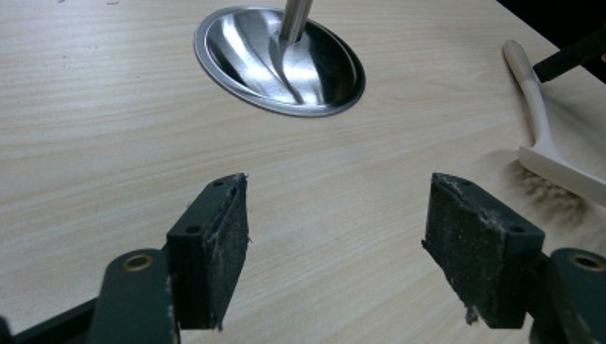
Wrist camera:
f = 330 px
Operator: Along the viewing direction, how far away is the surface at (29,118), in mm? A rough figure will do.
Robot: Approx. 178 mm
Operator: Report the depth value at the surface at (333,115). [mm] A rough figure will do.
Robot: Approx. 255 mm
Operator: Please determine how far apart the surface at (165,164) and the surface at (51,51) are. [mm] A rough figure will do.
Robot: Approx. 111 mm
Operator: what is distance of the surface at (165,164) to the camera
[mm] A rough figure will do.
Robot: Approx. 185 mm
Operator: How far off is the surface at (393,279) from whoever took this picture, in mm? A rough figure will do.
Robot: Approx. 184 mm
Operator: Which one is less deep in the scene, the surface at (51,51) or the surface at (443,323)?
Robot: The surface at (443,323)
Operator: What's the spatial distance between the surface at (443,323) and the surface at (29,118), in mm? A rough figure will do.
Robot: Approx. 247 mm
